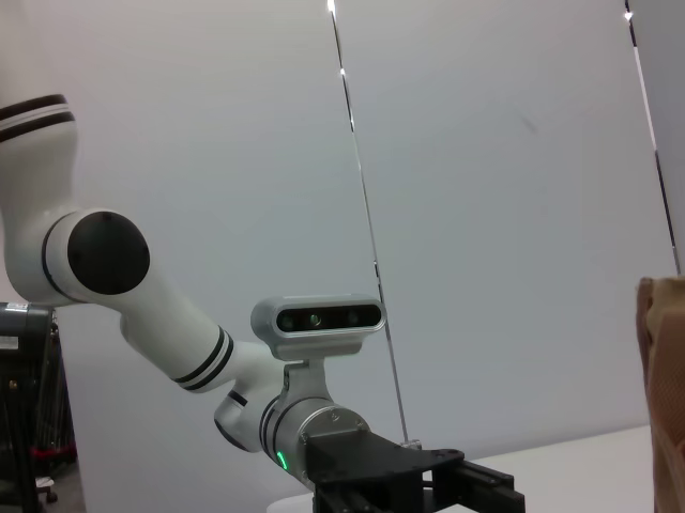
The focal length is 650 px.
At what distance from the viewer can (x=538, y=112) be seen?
2.917 feet

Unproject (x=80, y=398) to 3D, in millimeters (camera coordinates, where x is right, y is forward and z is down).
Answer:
(-339, 824, 177)

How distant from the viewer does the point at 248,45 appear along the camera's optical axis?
0.860 m

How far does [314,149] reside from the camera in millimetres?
865

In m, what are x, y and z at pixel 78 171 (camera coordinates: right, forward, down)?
(-0.348, 0.840, -0.111)

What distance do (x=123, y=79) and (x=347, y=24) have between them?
0.990 ft

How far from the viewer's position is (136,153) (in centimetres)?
84.6

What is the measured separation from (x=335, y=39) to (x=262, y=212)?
25.1 cm

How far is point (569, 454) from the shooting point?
838 mm

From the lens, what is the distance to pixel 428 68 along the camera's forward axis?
2.880ft

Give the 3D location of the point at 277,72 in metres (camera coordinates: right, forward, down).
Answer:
(-0.095, 0.862, -0.247)

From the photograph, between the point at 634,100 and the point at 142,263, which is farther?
the point at 634,100

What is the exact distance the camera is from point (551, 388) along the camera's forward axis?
2.908 ft

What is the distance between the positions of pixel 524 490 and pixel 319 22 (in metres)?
0.638

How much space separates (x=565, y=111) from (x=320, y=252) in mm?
387

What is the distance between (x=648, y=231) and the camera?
0.899m

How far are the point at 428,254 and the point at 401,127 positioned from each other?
176mm

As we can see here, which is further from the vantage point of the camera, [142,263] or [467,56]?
[467,56]

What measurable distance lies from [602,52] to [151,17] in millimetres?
606

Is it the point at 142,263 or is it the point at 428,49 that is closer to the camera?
the point at 142,263

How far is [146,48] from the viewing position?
85.0 centimetres
